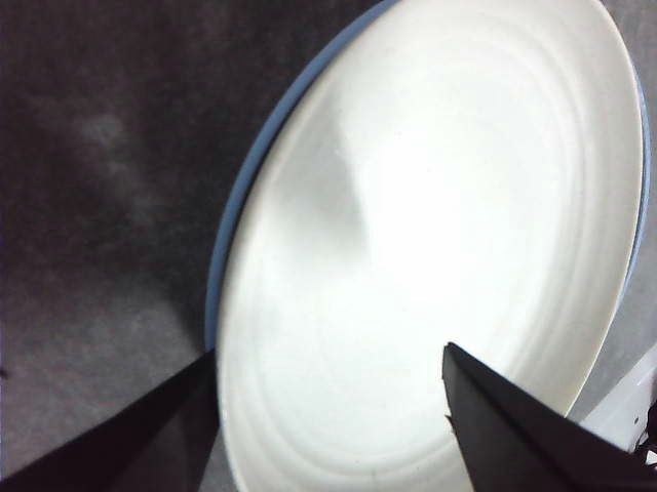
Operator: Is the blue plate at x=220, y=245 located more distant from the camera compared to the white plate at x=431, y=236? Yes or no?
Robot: No
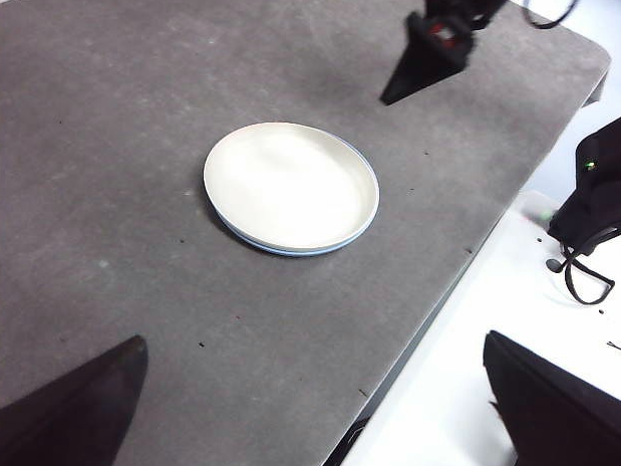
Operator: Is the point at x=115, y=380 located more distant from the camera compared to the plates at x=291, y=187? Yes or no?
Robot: No
